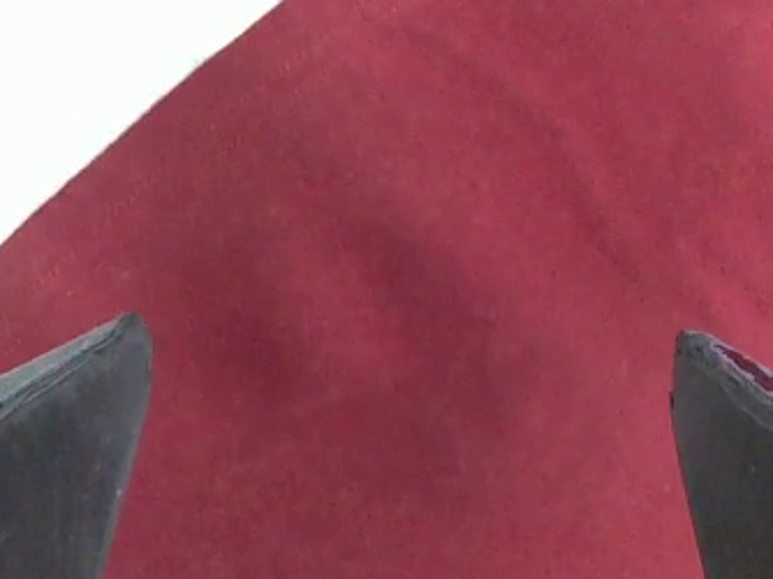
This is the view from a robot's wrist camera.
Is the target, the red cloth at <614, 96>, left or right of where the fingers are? right
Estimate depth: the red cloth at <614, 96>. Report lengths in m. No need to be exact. 0.26 m
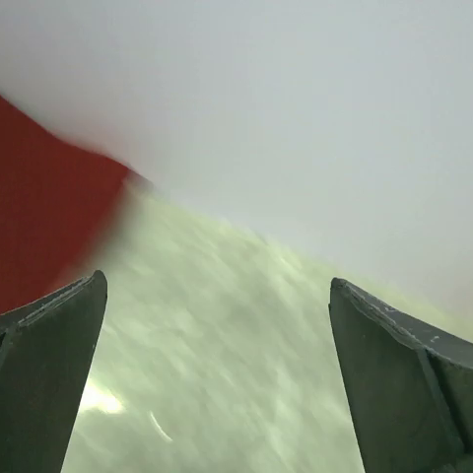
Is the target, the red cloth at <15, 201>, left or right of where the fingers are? left
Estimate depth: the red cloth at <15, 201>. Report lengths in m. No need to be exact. 0.44 m
